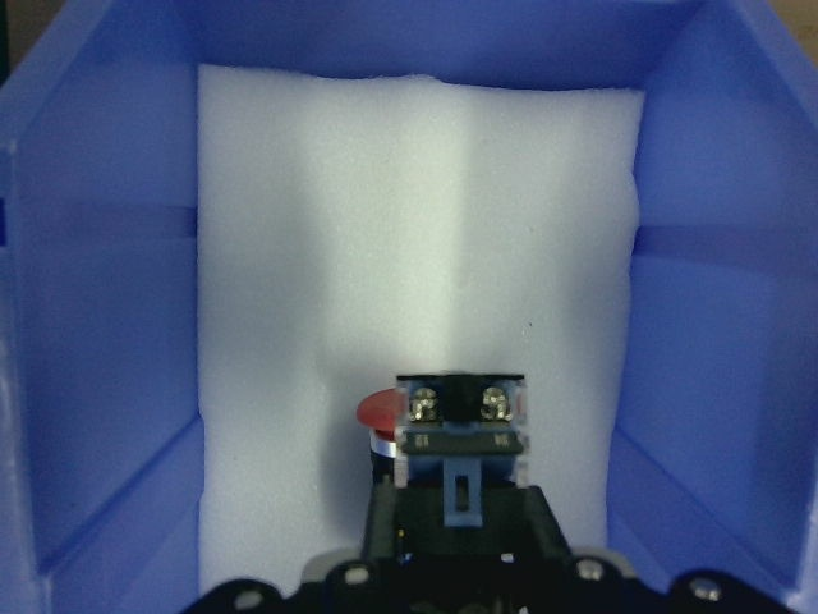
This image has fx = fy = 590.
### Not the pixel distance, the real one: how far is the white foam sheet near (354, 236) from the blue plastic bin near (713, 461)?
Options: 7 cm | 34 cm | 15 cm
15 cm

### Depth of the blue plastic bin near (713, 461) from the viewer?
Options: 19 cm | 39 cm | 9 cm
19 cm

